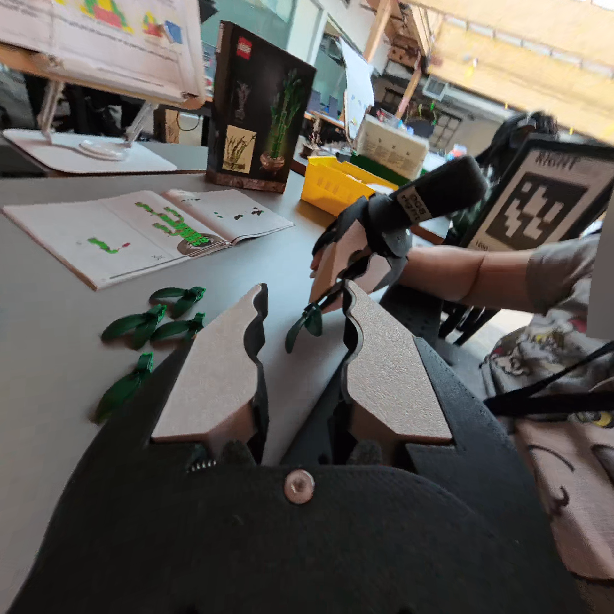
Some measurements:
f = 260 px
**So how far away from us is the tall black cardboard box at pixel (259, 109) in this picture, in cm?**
~53.3 centimeters

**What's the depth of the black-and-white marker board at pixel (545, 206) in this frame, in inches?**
~21.7 inches

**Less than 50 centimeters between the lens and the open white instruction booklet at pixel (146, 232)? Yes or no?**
yes

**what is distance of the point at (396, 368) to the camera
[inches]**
~3.2 inches

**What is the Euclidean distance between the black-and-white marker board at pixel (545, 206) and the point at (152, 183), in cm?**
~80.1 centimeters

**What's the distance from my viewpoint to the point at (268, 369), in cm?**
~26.0 centimeters

